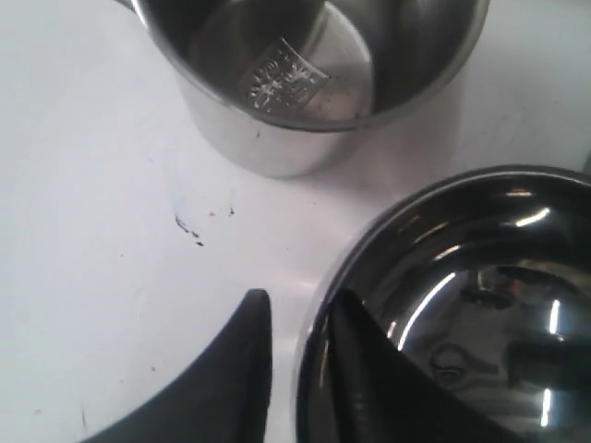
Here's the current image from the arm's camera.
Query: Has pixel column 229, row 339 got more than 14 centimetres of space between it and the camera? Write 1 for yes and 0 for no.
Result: 0
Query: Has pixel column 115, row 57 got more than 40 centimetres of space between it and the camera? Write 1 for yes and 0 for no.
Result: 0
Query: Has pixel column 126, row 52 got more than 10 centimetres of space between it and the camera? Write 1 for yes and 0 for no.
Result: 1
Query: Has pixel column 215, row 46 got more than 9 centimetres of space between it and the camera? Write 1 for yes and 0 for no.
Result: 1
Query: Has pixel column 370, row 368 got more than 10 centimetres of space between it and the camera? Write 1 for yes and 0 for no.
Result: 0
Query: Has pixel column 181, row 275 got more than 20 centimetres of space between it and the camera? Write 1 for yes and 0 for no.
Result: 0
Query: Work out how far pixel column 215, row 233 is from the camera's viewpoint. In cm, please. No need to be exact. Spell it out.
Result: Seventeen centimetres.
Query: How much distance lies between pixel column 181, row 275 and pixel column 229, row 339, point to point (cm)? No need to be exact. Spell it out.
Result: Eight centimetres.
